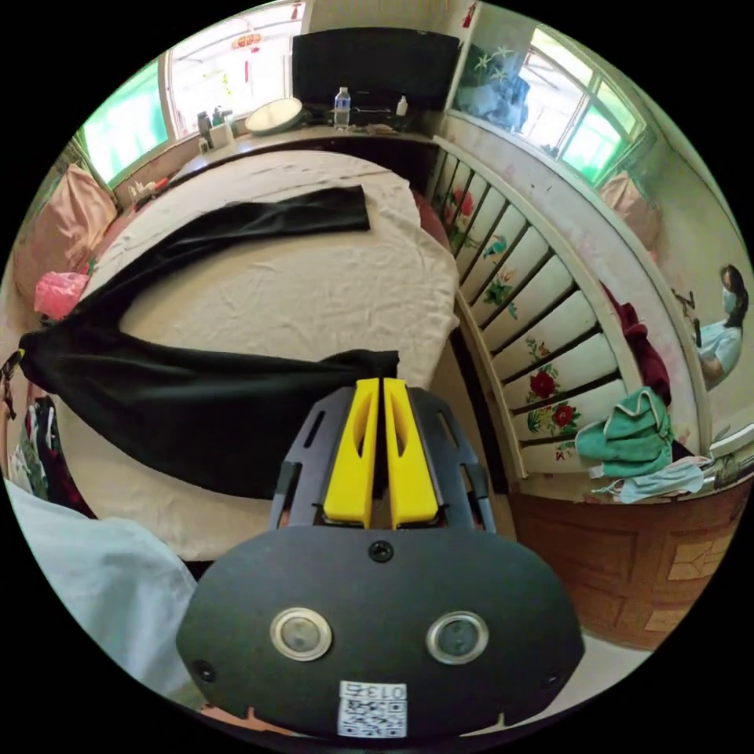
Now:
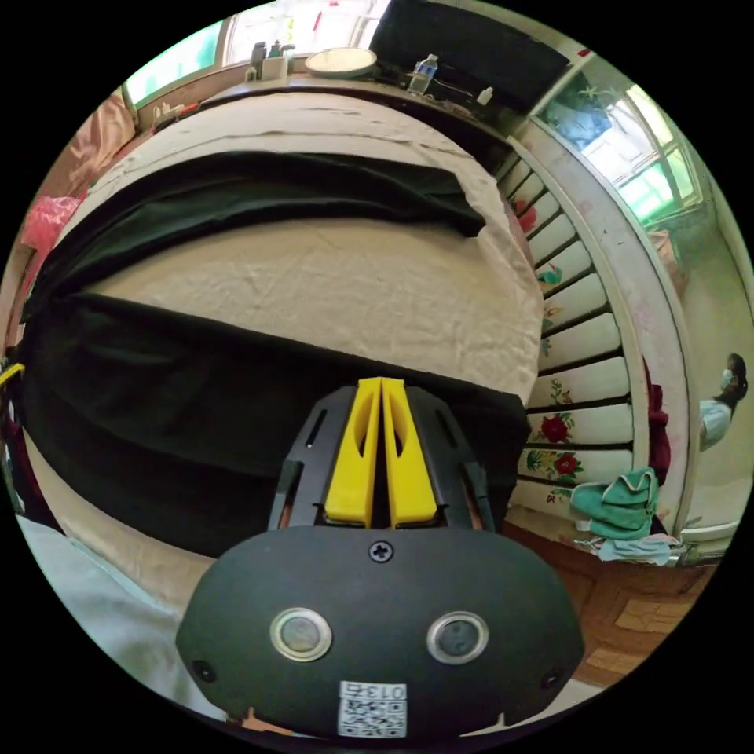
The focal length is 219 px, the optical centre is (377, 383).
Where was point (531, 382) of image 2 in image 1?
[445, 322]
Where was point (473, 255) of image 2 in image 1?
[380, 247]
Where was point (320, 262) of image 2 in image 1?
[268, 284]
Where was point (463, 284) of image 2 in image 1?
[369, 269]
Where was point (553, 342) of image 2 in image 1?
[517, 303]
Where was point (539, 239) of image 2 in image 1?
[480, 217]
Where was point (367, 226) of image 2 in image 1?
[297, 254]
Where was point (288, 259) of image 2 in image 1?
[250, 287]
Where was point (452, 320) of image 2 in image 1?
[359, 294]
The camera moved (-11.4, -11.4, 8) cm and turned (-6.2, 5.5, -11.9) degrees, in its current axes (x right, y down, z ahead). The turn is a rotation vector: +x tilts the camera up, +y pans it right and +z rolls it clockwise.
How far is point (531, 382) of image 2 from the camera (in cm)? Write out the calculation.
Match in image 1: (445, 322)
Lens distortion: too large to triangulate
Depth by eye ≈ 26.6 cm
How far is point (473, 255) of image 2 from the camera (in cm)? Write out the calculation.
Match in image 1: (380, 247)
Lens distortion: too large to triangulate
Depth by eye ≈ 27.5 cm
